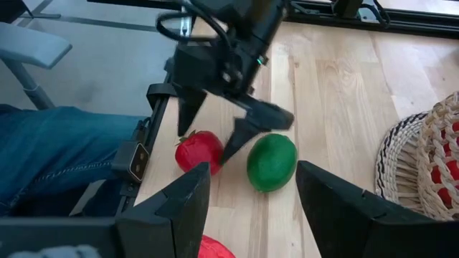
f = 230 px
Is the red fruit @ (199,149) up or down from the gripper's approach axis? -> Shift down.
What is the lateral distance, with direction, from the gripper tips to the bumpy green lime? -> Just about 43 millimeters right.
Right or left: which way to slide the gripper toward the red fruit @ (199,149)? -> For the red fruit @ (199,149), it's left.
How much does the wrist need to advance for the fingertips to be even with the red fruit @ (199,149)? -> The red fruit @ (199,149) is 177 millimeters ahead.
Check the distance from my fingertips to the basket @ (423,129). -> The gap is 309 millimeters.
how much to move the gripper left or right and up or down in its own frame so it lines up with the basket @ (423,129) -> It's 241 millimeters right and 49 millimeters down in the gripper's frame.
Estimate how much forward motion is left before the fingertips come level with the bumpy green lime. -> About 176 millimeters.
